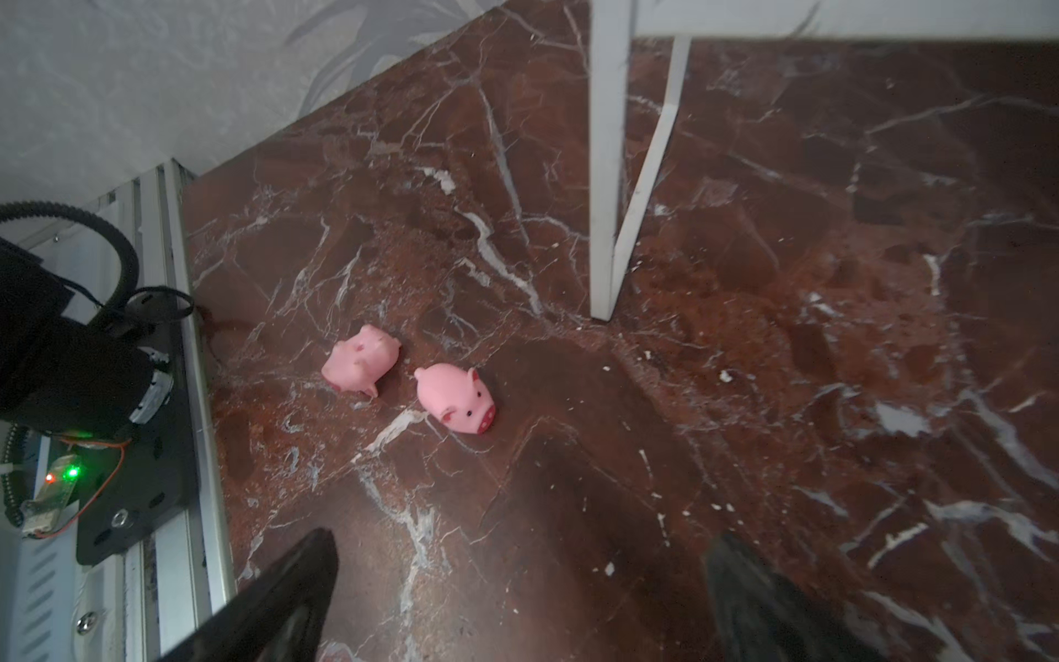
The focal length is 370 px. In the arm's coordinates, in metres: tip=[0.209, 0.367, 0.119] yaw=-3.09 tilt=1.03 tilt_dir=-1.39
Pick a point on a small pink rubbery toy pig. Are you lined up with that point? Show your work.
Small pink rubbery toy pig: at (454, 394)
Where the gripper would land if lowered straight down: (558, 560)
Error right in the picture ≈ -0.049 m
Error up in the picture ≈ 0.075 m
Picture right, in the arm's axes = (cos(yaw), sin(yaw)) = (cos(-3.09), sin(-3.09)) = (-0.999, -0.052)
Picture up, in the arm's axes = (-sin(yaw), cos(yaw)) = (0.052, -0.999)
Move = error right · picture right + error up · picture up = -0.049 · (-0.999, -0.052) + 0.075 · (0.052, -0.999) = (0.053, -0.072) m
Target = tip + move = (0.209, 0.367) + (0.053, -0.072) = (0.262, 0.295) m
Distance to move = √(0.053² + (-0.072)²) = 0.089 m
Lined up (within 0.02 m)? 0.089 ≥ 0.02, so no
